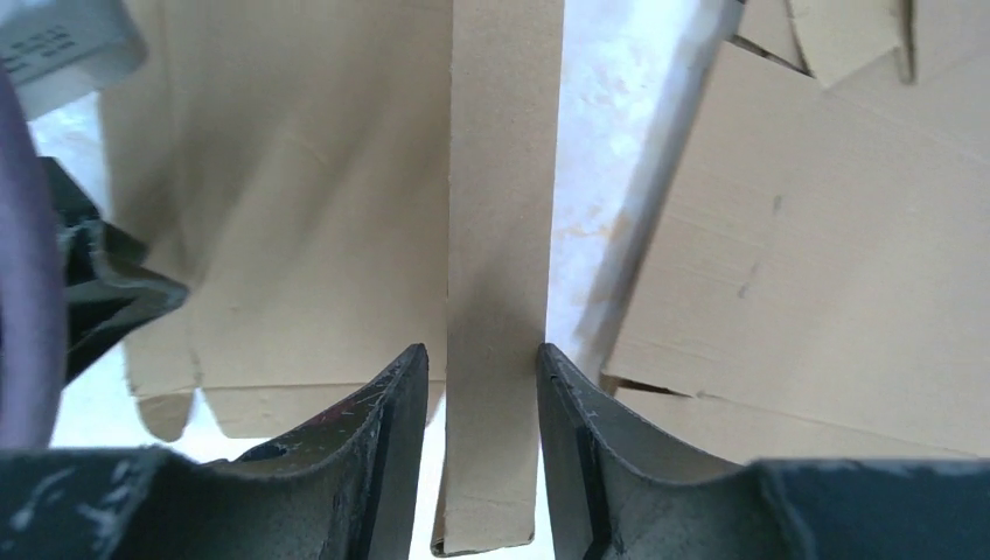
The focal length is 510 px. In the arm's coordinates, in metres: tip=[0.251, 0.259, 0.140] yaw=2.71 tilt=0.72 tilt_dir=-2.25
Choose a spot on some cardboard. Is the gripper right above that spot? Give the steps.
Cardboard: at (510, 29)
Spot straight below the gripper: (481, 352)
Error right in the image ≈ 0.007 m
Error up in the image ≈ 0.088 m
Image right, in the arm's axes = (cos(yaw), sin(yaw)) = (cos(2.71), sin(2.71)) = (-0.908, 0.418)
Image up, in the arm's axes = (-sin(yaw), cos(yaw)) = (-0.418, -0.908)
Move = error right × image right + error up × image up = 0.007 × (-0.908, 0.418) + 0.088 × (-0.418, -0.908) = (-0.043, -0.077) m
Goal = tip + move = (0.251, 0.259) + (-0.043, -0.077) = (0.208, 0.182) m
Length of the move = √((-0.043)² + (-0.077)²) = 0.088 m
Lined up (within 0.02 m)? 0.088 ≥ 0.02, so no
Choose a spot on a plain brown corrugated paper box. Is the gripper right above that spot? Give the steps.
Plain brown corrugated paper box: at (809, 315)
Spot straight below the gripper: (481, 352)
Error right in the image ≈ 0.214 m
Error up in the image ≈ -0.022 m, ignoring height (the point only appears above the landing spot because of the viewpoint)
Image right, in the arm's axes = (cos(yaw), sin(yaw)) = (cos(2.71), sin(2.71)) = (-0.908, 0.418)
Image up, in the arm's axes = (-sin(yaw), cos(yaw)) = (-0.418, -0.908)
Move = error right × image right + error up × image up = 0.214 × (-0.908, 0.418) + (-0.022) × (-0.418, -0.908) = (-0.185, 0.109) m
Goal = tip + move = (0.251, 0.259) + (-0.185, 0.109) = (0.066, 0.368) m
Length of the move = √((-0.185)² + 0.109²) = 0.215 m
Lined up (within 0.02 m)? 0.215 ≥ 0.02, so no
